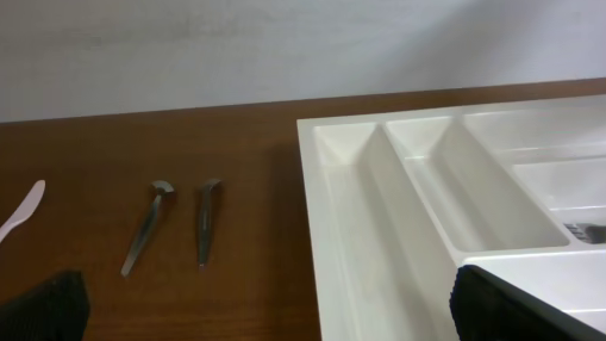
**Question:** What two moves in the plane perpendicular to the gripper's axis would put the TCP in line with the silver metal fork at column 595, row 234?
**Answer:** 0.272m right, 0.132m down

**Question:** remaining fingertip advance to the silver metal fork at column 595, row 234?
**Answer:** 0.188m

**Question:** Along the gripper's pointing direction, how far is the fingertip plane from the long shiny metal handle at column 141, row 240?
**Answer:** 0.220m

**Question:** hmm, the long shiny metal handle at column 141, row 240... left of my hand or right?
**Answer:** left

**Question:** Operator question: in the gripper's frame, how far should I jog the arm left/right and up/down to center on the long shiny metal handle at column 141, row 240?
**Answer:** 0.125m left, 0.164m down

